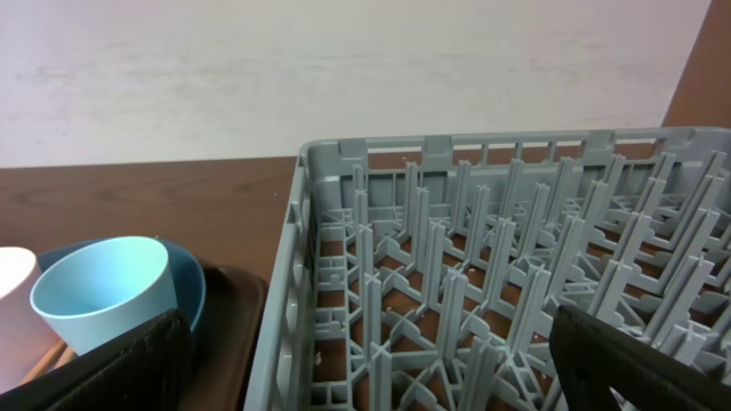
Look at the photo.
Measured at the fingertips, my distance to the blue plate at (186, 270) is 10.1 inches.
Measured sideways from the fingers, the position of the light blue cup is 7.4 inches left.
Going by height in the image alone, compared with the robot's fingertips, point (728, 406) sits lower.
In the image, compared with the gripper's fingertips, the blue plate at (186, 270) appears higher.
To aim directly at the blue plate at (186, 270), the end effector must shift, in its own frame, down.
